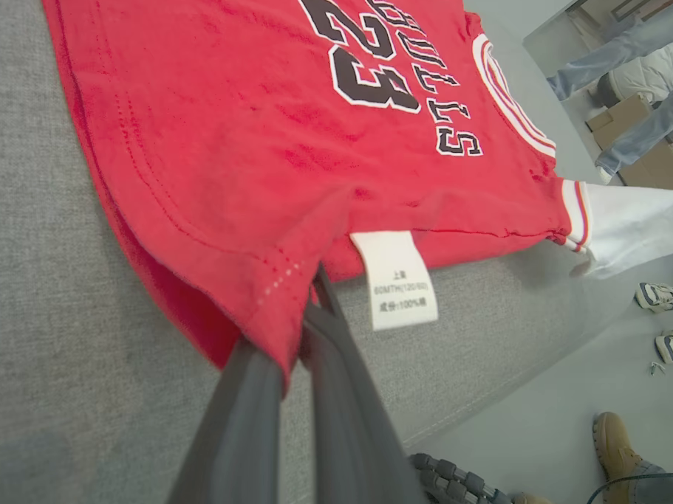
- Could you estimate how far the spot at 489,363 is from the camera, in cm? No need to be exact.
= 27
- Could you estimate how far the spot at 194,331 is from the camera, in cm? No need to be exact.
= 12
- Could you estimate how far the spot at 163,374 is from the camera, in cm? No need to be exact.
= 13
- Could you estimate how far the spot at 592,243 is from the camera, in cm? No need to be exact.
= 29
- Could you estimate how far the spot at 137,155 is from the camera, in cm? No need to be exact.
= 13
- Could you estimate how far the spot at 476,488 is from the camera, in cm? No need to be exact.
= 45
